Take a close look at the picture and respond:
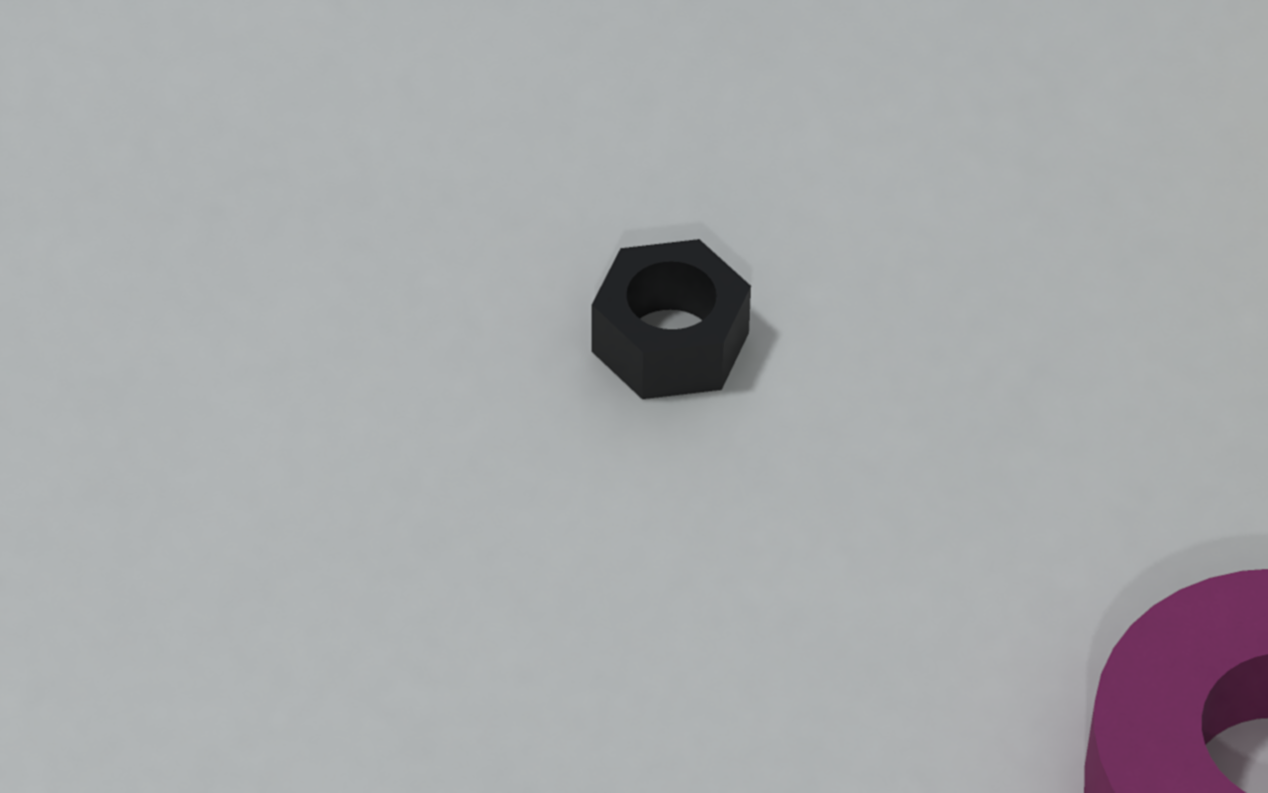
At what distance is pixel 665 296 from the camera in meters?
0.781

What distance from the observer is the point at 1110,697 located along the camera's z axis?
0.704 meters

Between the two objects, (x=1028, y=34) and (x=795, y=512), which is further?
(x=1028, y=34)

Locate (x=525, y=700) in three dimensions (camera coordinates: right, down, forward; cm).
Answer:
(-1.9, 5.2, 72.6)

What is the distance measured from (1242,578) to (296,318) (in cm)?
18.4

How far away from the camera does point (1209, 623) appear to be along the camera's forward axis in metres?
0.714

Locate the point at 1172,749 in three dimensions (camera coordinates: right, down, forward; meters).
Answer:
(0.089, 0.059, 0.697)

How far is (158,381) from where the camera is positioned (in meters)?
0.771

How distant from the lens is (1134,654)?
0.710m

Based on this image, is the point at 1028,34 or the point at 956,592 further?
the point at 1028,34

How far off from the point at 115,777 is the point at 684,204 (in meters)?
0.165

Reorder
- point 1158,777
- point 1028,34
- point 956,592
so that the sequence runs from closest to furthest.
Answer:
point 1158,777, point 956,592, point 1028,34

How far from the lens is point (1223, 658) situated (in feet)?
2.327

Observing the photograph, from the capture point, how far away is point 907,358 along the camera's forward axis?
77.6 centimetres

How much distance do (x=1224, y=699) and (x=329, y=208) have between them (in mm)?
200

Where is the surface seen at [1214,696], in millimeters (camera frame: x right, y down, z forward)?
(98, 51, 709)

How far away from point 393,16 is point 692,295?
0.098 metres

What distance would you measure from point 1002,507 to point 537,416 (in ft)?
0.283

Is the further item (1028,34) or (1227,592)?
(1028,34)

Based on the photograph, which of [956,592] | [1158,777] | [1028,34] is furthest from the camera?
[1028,34]

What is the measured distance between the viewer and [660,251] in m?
0.775

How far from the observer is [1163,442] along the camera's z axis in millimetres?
764

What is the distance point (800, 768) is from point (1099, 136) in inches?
6.34
